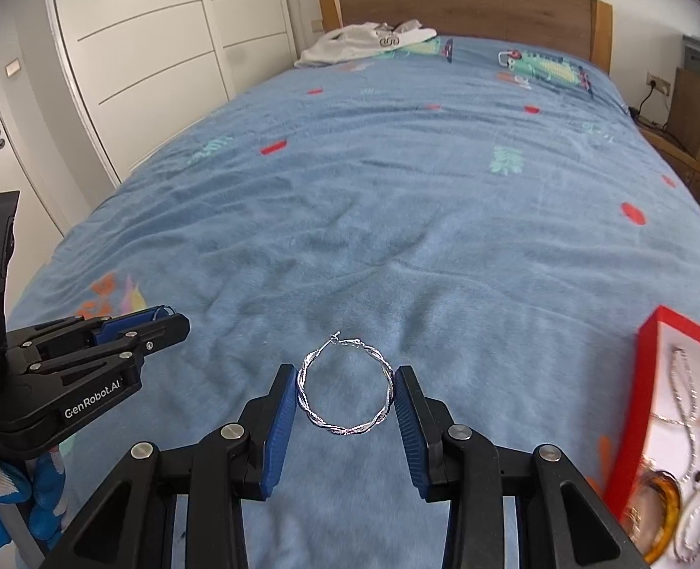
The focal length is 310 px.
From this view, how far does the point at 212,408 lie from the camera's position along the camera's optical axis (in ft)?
0.646

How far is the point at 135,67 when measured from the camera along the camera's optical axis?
739 mm

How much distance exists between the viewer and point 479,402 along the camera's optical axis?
16.9cm

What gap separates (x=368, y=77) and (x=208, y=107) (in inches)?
32.97

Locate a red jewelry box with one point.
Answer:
(638, 402)

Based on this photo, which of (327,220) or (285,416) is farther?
(327,220)

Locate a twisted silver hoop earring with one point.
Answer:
(304, 393)

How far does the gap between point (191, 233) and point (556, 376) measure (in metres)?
0.384

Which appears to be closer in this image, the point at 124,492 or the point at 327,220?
the point at 124,492

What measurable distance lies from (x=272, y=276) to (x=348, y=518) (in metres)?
0.201

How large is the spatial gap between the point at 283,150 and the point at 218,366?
0.343 m

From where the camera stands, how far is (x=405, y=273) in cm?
24.4

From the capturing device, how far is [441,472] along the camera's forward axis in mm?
63

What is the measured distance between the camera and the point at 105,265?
0.336 metres

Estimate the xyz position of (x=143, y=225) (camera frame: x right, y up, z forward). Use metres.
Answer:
(-0.296, 0.088, 0.365)

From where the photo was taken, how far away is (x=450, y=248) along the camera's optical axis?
0.839 feet

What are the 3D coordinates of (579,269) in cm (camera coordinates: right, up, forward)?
(21.0, 1.6, 22.6)

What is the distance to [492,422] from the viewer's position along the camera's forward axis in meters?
0.159

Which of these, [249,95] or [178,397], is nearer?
[178,397]
